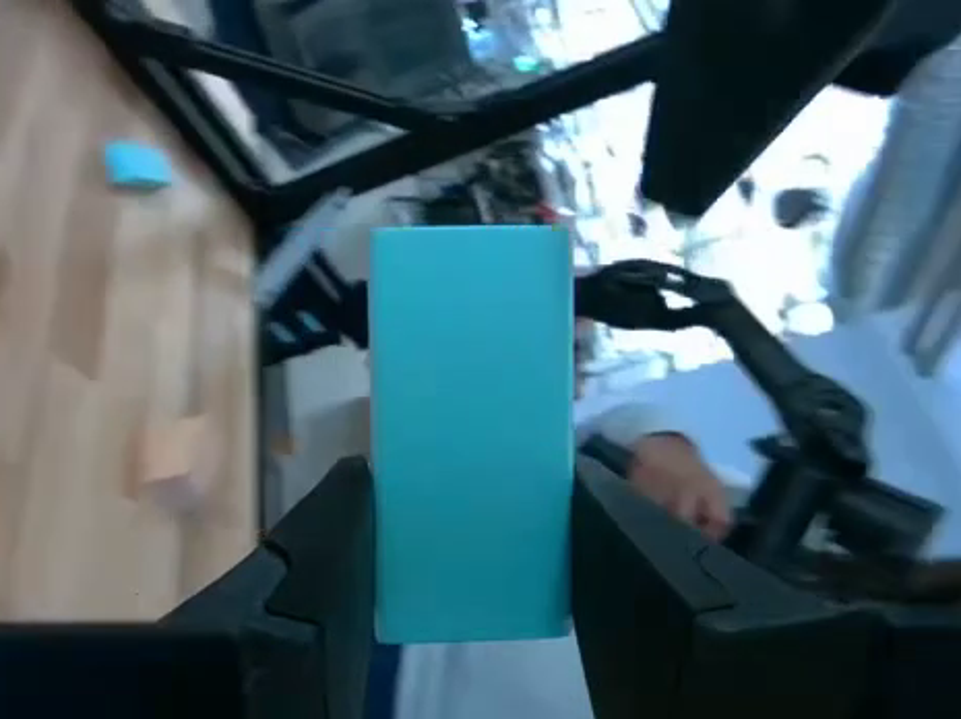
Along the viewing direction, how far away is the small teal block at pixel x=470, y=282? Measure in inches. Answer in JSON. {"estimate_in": 3.7}
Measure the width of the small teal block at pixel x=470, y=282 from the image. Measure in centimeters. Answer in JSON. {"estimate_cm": 2.7}
